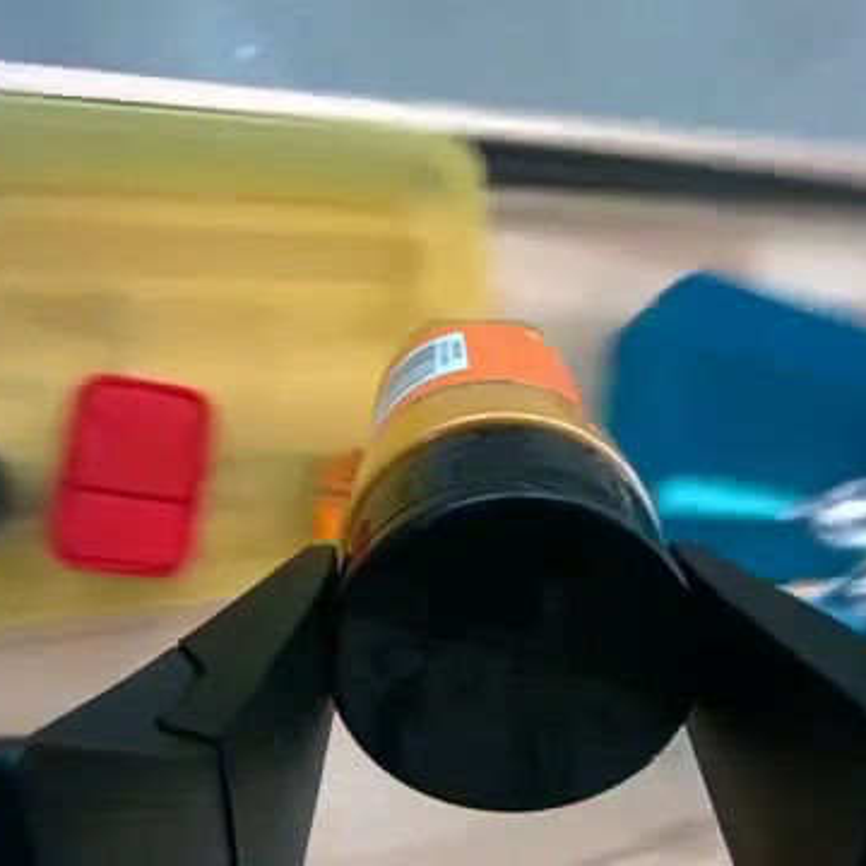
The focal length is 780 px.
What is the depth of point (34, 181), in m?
0.329
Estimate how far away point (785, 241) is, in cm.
47.9
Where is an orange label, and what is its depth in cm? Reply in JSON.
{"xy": [463, 352], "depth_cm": 13.3}
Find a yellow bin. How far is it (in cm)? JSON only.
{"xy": [25, 241], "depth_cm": 33.1}
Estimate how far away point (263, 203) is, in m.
0.364
